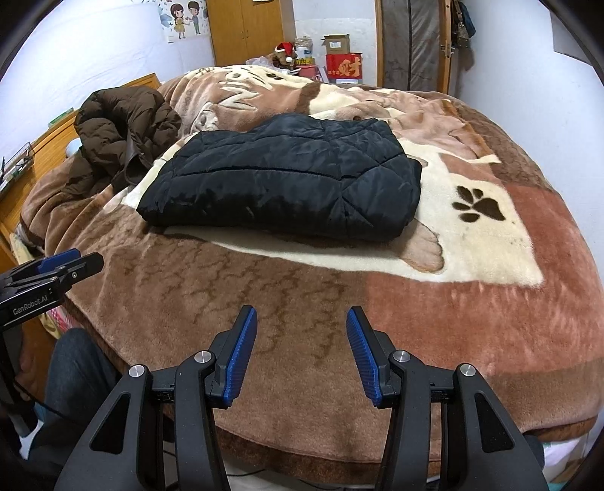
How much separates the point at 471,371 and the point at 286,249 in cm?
30.2

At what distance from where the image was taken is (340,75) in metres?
2.020

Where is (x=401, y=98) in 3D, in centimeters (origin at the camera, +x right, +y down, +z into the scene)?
(39.3, -60.4, 69.6)

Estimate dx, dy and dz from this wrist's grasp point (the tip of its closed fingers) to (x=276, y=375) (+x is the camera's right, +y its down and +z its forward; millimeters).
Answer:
(-26, 90, 86)

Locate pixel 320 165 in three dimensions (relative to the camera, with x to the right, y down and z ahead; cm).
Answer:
(2.7, -12.4, 31.1)

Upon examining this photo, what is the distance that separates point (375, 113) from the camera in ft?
2.066

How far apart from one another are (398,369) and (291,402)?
16.9 centimetres

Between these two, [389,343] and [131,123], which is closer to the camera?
[389,343]

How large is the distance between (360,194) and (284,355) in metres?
0.222

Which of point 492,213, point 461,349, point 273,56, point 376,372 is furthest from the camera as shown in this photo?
point 273,56

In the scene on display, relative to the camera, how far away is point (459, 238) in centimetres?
31.7

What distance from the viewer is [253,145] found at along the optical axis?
1.104 ft

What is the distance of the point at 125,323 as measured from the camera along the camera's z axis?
0.253 m

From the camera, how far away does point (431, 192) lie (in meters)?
0.390

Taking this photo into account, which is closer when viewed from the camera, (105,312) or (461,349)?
(461,349)

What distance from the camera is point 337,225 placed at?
0.306m

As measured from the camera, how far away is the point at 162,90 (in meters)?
0.755

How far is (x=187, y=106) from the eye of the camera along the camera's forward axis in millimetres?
689

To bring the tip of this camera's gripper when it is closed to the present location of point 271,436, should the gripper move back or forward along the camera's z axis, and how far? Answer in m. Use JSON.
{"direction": "forward", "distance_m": 0.043}

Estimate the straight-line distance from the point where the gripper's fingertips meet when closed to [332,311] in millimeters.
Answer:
143

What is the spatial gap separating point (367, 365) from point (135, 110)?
34.40 inches

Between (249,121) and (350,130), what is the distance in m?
0.447

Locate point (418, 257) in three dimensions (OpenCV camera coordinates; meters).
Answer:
(0.173, 0.005, 0.311)

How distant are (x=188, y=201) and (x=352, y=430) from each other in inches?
15.09

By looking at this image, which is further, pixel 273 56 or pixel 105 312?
pixel 273 56

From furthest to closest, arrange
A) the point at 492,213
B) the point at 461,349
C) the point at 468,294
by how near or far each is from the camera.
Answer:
the point at 492,213, the point at 468,294, the point at 461,349

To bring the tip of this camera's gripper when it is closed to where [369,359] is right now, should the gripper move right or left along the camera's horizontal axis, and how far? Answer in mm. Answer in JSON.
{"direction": "right", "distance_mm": 24}
